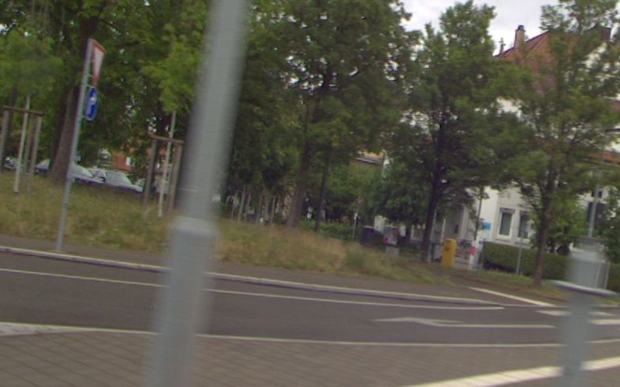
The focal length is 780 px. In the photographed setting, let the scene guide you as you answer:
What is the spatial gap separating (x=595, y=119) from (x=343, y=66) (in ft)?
31.2

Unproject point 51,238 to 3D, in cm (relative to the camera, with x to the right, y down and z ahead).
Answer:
(-510, 89, 1650)

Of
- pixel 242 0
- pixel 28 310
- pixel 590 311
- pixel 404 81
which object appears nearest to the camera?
pixel 242 0

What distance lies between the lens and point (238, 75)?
9.56 feet

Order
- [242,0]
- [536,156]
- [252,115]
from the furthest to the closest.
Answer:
[252,115]
[536,156]
[242,0]

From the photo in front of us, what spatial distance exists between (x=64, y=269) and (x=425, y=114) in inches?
661

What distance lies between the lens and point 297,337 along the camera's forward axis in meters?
9.19

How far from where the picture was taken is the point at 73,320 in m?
8.59

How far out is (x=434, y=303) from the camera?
15.7m

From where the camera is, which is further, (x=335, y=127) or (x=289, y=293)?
(x=335, y=127)

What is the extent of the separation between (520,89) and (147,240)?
524 inches

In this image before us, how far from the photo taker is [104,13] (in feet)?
83.3

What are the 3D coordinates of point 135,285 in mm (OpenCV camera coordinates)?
(-2541, 1317, 11993)

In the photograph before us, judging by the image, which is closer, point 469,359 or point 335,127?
point 469,359

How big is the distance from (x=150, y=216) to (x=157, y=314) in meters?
10.4

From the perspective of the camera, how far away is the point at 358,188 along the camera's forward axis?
60177 millimetres

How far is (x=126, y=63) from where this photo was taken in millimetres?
22631

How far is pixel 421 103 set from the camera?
2683 cm

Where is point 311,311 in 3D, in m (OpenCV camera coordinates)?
(0.05, 1.71, 11.80)

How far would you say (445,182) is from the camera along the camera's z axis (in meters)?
28.4

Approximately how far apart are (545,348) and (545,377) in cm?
238

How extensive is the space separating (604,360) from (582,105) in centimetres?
1254

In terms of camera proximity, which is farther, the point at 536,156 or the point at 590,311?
the point at 536,156
